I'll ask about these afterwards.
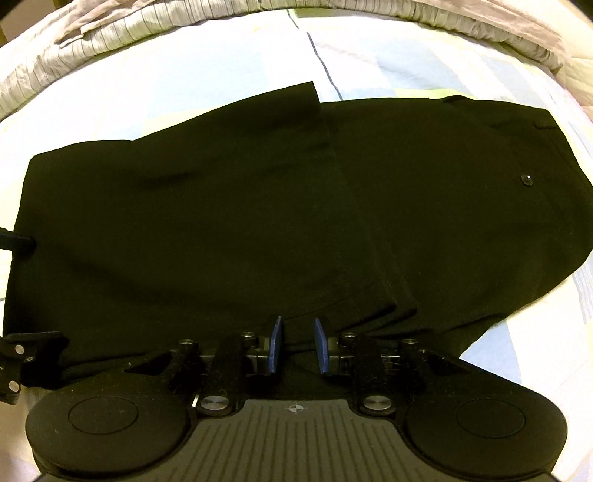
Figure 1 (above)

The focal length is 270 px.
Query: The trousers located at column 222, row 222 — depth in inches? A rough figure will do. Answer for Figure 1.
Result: It's about 6 inches away.
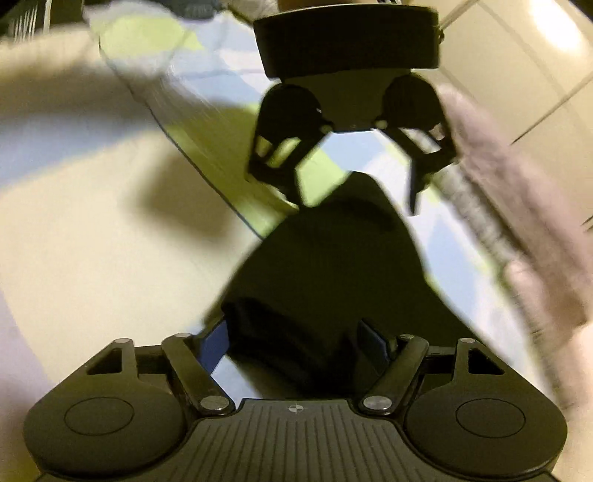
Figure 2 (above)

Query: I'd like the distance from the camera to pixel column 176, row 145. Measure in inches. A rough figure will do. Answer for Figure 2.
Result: The depth is 8 inches.
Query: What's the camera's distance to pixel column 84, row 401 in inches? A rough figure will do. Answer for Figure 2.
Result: Estimated at 2 inches.
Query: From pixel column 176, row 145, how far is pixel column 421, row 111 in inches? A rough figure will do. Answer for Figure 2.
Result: About 8 inches.
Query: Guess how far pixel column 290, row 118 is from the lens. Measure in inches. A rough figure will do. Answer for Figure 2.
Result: Looks like 6 inches.
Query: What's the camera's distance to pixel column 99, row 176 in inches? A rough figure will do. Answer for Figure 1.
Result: That's 6 inches.
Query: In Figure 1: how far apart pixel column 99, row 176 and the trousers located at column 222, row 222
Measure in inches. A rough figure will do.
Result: It's about 4 inches.
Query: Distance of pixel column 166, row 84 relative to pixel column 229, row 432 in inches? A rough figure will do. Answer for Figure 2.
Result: approx 13 inches
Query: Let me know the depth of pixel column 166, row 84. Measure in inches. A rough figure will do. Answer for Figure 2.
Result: I'd estimate 9 inches.
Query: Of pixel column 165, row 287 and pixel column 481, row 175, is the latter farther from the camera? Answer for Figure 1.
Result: yes
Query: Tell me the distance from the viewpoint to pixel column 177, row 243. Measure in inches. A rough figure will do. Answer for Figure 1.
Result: I'd estimate 5 inches.
